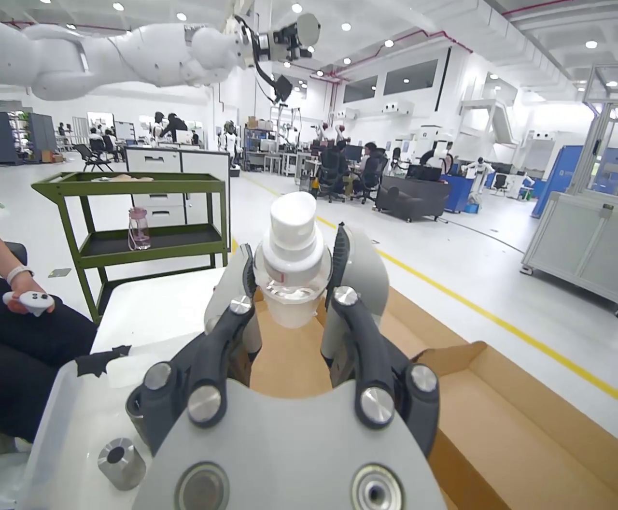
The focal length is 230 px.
Give me the range from the camera to the metal cylinder at (x=121, y=462). Answer in a sentence.
Along the camera's viewing axis, the metal cylinder at (x=121, y=462) is 0.23 metres out.
Tell me the distance between the metal cylinder at (x=121, y=462) and the bottle at (x=292, y=251). Answer in a sentence.
The straight-line distance between the metal cylinder at (x=121, y=462) and the bottle at (x=292, y=251) is 0.33 metres.
Seen from the camera, which is farther off, the spot at (x=123, y=91) or the bottle at (x=292, y=251)? Answer in a sentence.
Comparing the bottle at (x=292, y=251) and the spot at (x=123, y=91), the more distant object is the spot at (x=123, y=91).
Of the spot at (x=145, y=188) and the spot at (x=127, y=21), which sits deeper in the scene? Answer in a sentence.
Between the spot at (x=127, y=21) and the spot at (x=145, y=188), the one that lies farther from the camera is the spot at (x=127, y=21).
